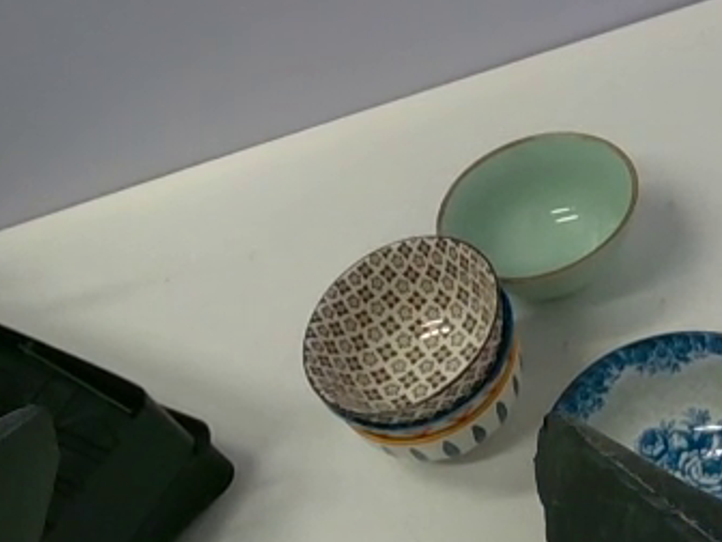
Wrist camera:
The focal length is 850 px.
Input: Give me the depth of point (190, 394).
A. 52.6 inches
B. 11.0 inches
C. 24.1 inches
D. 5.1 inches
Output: C
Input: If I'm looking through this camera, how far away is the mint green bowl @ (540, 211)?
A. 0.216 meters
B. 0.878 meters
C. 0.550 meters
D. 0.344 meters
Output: C
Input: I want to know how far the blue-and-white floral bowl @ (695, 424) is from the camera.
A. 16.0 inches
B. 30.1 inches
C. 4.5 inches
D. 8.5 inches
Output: A
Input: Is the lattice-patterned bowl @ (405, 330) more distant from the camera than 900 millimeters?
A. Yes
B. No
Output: B
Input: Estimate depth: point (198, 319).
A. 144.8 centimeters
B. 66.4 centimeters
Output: B
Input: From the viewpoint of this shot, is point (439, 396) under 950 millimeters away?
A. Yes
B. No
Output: A
